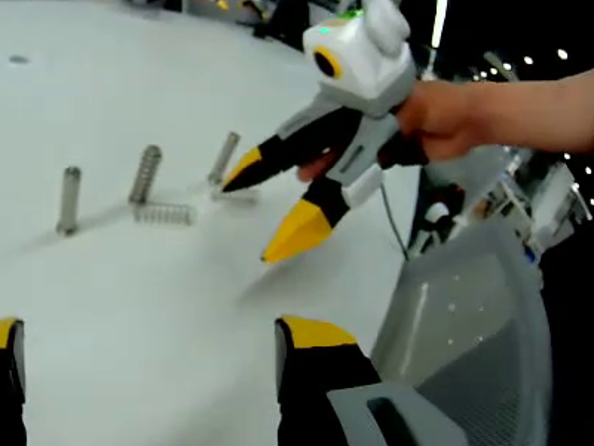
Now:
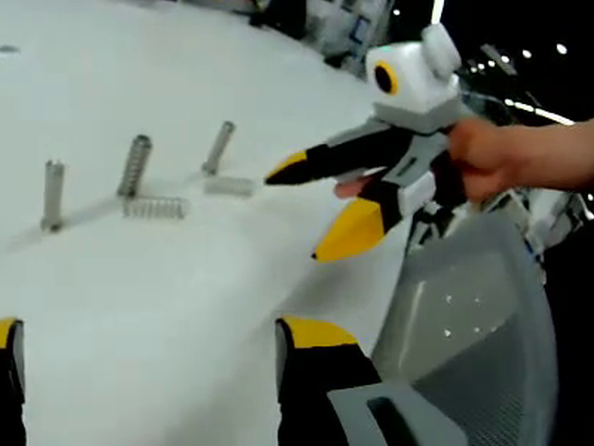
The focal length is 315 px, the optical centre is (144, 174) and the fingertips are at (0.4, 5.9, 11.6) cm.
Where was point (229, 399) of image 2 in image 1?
[232, 402]
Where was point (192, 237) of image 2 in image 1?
[199, 243]
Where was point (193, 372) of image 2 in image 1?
[201, 373]
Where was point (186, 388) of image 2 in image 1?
[194, 389]
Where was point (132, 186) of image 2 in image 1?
[143, 193]
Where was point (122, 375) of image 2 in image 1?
[131, 375]
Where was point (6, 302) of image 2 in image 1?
[15, 303]
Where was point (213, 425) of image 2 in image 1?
[216, 430]
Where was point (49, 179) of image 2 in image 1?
[67, 184]
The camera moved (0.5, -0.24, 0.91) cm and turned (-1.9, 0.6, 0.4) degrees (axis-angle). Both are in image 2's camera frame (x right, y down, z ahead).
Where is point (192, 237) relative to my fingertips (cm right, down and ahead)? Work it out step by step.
In image 1: (199, 243)
Lens distortion: small
With the camera's turn undone = (199, 243) rotated by (1.9, -0.6, -0.4) degrees = (196, 232)
Shift in y = 232 - 237 = -5 px, too small to triangulate
Depth by eye ~ 24.6 cm
Right of the camera = (x - centre x) * depth / focal length = (192 - 144) * 24.6 / 315 = 3.7 cm
Down from the camera = (y - centre y) * depth / focal length = (237 - 174) * 24.6 / 315 = 4.9 cm
Offset = (right, down, depth) - fingertips = (3.7, 4.9, 24.6) - (0.4, 5.9, 11.6) = (3.3, -1.0, 13.0) cm
Between the fingers? no
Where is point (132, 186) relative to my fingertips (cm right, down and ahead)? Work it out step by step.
In image 1: (143, 193)
Lens distortion: small
With the camera's turn undone = (143, 193) rotated by (1.9, -0.6, -0.4) degrees = (140, 183)
Shift in x = 140 - 132 = 8 px, too small to triangulate
Depth by eye ~ 25.4 cm
Right of the camera = (x - centre x) * depth / focal length = (132 - 144) * 25.4 / 315 = -1.0 cm
Down from the camera = (y - centre y) * depth / focal length = (186 - 174) * 25.4 / 315 = 1.0 cm
Offset = (right, down, depth) - fingertips = (-1.0, 1.0, 25.4) - (0.4, 5.9, 11.6) = (-1.4, -4.9, 13.8) cm
Between the fingers? no
